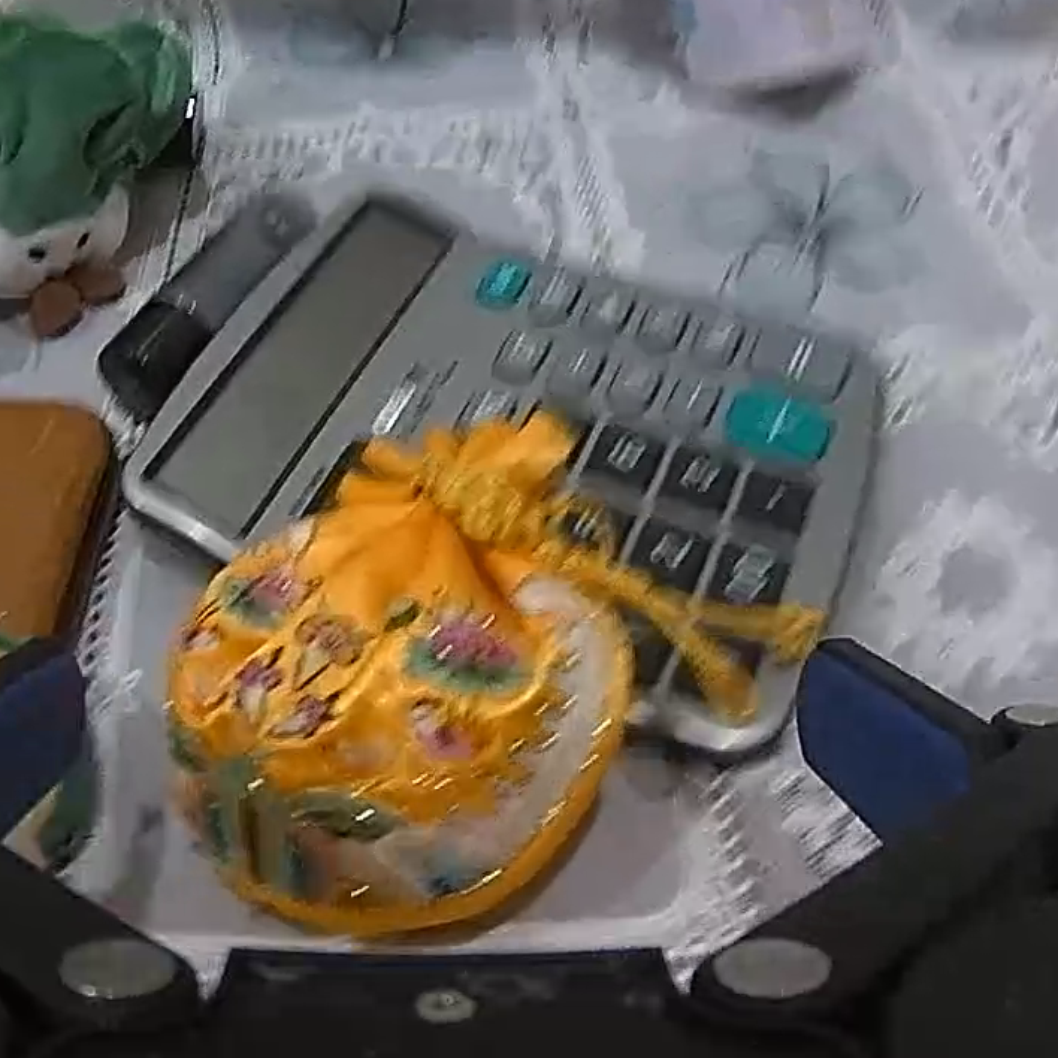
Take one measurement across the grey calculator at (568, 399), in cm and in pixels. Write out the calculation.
Physical size ≈ 15.6 cm
Edge pixels: (193, 366), (875, 426)
Size in pixels = √((875 − 193)² + (426 − 366)²) = 685 px
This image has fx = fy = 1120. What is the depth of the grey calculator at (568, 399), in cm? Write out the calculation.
Distance = focal length × physical size ÷ size in pixels = 1120 × 15.6 ÷ 685 = 25.5 cm
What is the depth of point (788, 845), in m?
0.176
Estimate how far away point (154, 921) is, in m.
0.176
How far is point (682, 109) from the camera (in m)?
0.350
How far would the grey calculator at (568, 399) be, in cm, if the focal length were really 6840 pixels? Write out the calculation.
Distance = focal length × physical size ÷ size in pixels = 6840 × 15.6 ÷ 685 = 155.8 cm
